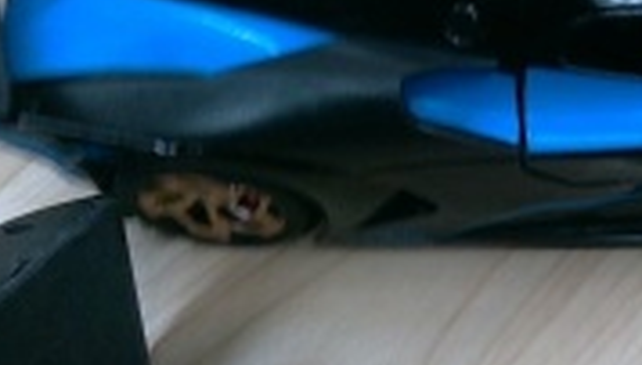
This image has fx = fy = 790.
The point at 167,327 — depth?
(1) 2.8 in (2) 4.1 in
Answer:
2
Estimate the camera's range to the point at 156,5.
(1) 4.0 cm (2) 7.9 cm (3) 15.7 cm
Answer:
2
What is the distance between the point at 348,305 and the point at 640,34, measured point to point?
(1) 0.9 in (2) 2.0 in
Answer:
2
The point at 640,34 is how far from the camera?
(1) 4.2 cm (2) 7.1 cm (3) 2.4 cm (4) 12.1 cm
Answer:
2
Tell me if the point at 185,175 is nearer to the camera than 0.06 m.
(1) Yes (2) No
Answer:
2
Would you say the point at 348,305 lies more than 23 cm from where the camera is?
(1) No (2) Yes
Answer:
1
